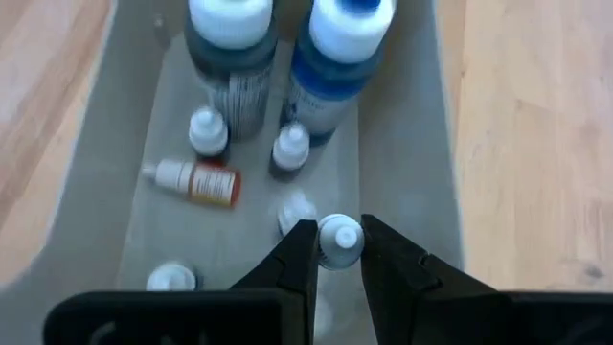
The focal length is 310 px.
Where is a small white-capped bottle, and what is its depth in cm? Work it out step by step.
Location: (341, 233)
Endpoints: (340, 213), (342, 268)
Size in the image = √((342 - 340)² + (268 - 213)²) = 55 px
Actual size ≈ 1.7 cm
Distance from the camera = focal length × actual size / size in the image = 310 × 1.7 / 55 = 9.6 cm
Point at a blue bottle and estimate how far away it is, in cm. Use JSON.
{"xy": [337, 51], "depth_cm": 10.6}
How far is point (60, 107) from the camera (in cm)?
16.7
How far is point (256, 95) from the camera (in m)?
0.135
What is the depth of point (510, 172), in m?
0.215
